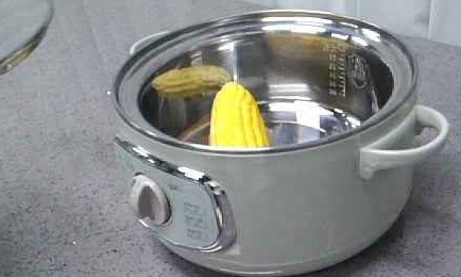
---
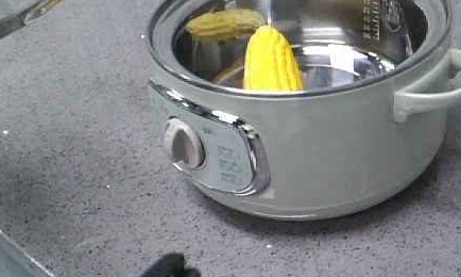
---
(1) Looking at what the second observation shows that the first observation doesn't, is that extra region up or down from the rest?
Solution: down
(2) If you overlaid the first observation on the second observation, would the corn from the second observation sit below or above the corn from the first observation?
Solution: above
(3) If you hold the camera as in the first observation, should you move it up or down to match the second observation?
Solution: down
